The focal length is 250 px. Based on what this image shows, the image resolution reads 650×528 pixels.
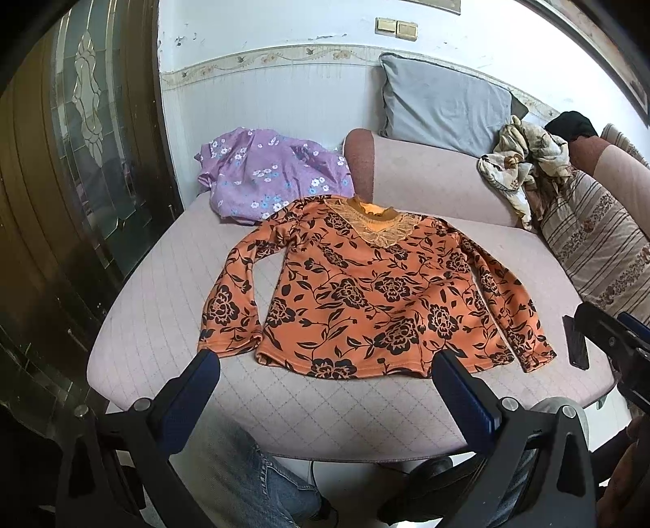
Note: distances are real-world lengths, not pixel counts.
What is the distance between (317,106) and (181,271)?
34.52 inches

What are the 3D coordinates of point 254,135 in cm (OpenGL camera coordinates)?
(-28.2, 53.9, -83.3)

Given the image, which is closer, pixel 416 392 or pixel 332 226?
pixel 416 392

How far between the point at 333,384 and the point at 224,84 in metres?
1.30

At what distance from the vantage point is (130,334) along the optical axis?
380mm

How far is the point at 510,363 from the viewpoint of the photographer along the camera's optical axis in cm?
35.7

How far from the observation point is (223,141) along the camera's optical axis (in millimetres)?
877

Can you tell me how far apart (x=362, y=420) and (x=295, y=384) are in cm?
10.8

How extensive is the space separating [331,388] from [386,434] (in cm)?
10.5

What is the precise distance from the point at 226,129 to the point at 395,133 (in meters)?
0.81

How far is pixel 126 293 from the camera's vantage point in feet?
1.51

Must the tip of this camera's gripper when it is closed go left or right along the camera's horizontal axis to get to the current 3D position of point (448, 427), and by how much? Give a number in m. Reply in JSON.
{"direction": "right", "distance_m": 0.176}

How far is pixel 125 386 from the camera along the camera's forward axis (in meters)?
0.30

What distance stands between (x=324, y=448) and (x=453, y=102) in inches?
45.06

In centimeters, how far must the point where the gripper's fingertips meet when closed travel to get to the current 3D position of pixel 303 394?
24.1

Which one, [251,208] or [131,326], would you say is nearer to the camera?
[131,326]

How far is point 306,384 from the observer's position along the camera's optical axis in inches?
13.41

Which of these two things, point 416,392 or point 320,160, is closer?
point 416,392

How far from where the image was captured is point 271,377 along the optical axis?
0.34m

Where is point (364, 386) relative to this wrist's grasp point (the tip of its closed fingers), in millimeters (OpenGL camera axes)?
(55, -130, -210)

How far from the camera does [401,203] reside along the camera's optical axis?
80.6 cm

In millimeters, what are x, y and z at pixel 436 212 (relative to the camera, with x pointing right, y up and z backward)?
(379, 214, -790)

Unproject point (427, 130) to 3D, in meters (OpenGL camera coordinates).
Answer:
(0.388, 0.560, -0.801)

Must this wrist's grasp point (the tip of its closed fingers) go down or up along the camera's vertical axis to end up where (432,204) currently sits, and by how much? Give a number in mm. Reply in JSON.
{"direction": "up", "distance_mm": 273}

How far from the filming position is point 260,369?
0.35 metres
